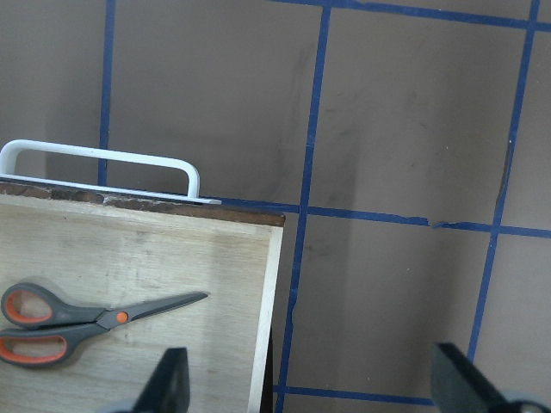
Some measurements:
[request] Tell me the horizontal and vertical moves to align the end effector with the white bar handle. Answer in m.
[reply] Left by 0.234 m, up by 0.091 m
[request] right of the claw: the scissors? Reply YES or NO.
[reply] NO
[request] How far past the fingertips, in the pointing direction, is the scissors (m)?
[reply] About 0.205 m
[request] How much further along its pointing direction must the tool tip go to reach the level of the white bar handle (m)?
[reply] About 0.182 m
